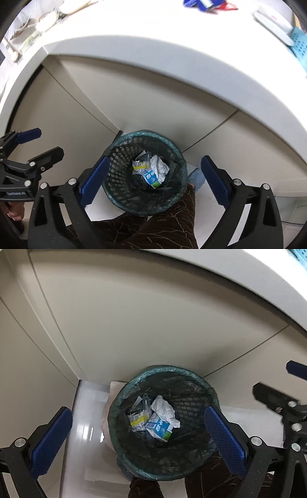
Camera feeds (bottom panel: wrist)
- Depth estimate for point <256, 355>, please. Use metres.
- Its depth is about 0.302 metres.
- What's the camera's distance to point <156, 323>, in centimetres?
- It's roughly 25.7 centimetres from the lens.
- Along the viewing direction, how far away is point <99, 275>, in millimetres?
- 169 millimetres, roughly.
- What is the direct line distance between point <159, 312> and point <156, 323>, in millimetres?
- Somewhere around 29 millimetres.
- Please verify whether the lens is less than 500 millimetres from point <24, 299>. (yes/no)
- yes
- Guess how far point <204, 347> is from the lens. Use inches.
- Roughly 12.2 inches.
